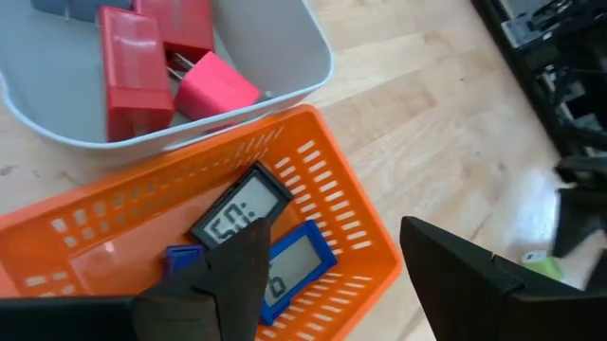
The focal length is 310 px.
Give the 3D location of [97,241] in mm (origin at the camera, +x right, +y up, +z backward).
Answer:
(-105, -34, -153)

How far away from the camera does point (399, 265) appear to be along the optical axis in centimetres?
18.1

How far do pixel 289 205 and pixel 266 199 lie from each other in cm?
2.5

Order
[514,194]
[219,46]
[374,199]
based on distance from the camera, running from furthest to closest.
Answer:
1. [514,194]
2. [374,199]
3. [219,46]

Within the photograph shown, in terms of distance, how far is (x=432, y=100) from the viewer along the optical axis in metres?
0.365

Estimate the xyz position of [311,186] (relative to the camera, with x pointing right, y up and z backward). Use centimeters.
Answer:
(0.4, -0.8, -20.3)

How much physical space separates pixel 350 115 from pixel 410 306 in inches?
6.77

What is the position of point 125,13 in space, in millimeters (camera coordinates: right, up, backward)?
(-90, 80, -152)

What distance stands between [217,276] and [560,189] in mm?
431

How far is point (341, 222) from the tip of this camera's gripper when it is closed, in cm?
8.9

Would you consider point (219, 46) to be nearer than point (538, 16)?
Yes

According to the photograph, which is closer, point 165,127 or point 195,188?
point 165,127

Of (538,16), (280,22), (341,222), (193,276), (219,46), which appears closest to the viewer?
(193,276)

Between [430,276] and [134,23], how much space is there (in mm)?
174

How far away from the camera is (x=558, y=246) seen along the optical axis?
0.329m

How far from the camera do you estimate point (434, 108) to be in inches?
14.33

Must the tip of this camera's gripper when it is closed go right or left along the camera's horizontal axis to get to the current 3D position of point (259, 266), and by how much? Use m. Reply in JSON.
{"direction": "left", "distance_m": 0.023}

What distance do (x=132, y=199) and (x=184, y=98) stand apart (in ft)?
0.239

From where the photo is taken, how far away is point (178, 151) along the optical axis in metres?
0.131

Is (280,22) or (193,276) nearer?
(193,276)

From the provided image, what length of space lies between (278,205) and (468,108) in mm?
328

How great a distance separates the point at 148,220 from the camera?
6.72 inches

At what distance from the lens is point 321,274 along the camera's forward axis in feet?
0.671

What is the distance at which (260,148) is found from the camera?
0.628ft

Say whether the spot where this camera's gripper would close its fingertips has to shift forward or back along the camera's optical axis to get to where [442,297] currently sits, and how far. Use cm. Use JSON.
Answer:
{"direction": "back", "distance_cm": 3.0}

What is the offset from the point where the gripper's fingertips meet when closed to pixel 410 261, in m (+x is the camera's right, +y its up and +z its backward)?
(0.023, -0.009, 0.012)

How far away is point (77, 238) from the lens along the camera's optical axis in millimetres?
139
